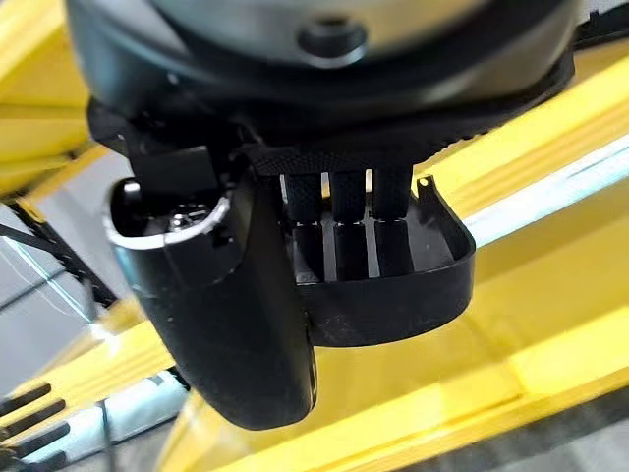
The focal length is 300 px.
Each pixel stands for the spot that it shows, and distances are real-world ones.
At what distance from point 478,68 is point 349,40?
2.4cm

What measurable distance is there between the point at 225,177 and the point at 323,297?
0.045m

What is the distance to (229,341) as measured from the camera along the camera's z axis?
2.62 inches

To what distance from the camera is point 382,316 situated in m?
0.090

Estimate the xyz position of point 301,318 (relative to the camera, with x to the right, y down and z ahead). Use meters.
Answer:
(-0.003, 0.020, 0.081)

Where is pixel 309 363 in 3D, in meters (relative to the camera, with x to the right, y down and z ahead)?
(-0.001, 0.033, 0.083)

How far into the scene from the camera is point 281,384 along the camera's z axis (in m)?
0.075

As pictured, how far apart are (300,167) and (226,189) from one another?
0.021 meters

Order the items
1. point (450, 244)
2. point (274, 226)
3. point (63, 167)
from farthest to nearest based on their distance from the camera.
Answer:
point (63, 167) → point (450, 244) → point (274, 226)

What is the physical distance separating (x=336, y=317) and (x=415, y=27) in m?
0.070

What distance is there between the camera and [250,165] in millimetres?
67

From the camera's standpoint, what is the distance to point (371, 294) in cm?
8.8

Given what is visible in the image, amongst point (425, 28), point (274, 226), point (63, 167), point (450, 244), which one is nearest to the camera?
point (425, 28)

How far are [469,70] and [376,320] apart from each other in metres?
0.065

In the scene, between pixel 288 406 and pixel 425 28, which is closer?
pixel 425 28

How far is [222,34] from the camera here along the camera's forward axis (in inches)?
1.89

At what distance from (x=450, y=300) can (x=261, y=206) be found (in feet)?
0.225

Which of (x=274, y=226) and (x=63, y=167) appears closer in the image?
(x=274, y=226)

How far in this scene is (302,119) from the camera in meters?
0.059

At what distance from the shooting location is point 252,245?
0.201 ft

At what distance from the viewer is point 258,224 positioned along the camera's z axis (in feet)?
0.215

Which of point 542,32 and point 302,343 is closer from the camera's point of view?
point 542,32

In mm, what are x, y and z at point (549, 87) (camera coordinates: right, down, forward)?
(48, -32, 60)
